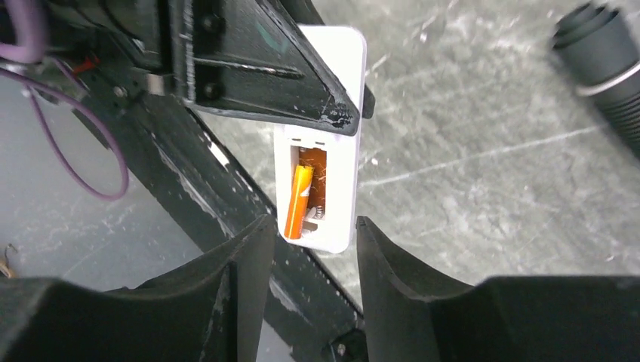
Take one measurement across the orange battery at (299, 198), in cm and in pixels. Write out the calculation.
Actual size ≈ 4.4 cm
Opposite edges: (292, 239), (305, 166)
Apparent size = √((305 − 292)² + (239 − 166)²) = 74 px
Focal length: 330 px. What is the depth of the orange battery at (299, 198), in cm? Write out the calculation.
Distance from the camera = focal length × actual size / apparent size = 330 × 4.4 / 74 = 19.6 cm
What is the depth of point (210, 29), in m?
0.15
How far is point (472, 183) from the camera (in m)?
0.38
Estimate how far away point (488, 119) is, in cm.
35.4
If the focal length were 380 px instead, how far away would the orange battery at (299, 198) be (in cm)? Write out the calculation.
Distance from the camera = focal length × actual size / apparent size = 380 × 4.4 / 74 = 22.6 cm
